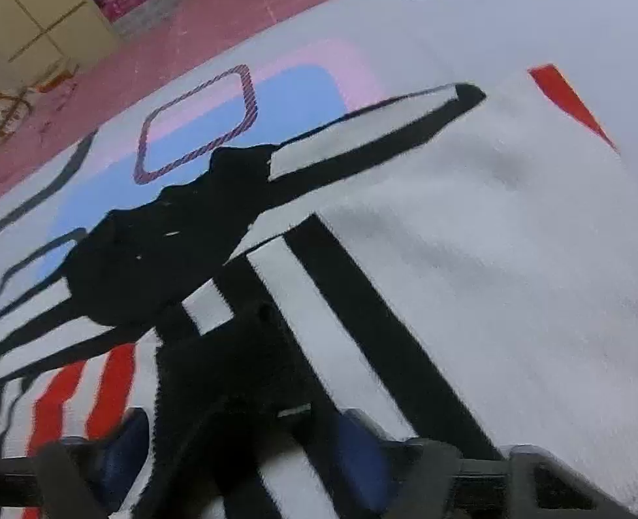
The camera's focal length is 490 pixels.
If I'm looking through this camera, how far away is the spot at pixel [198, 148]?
33.8 cm
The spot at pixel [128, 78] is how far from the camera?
136.7 cm
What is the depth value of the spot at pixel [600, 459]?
12.2 cm
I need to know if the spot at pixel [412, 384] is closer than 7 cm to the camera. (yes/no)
No
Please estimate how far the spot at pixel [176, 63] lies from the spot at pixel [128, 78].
29.3 cm
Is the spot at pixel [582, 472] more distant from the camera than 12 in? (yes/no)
No
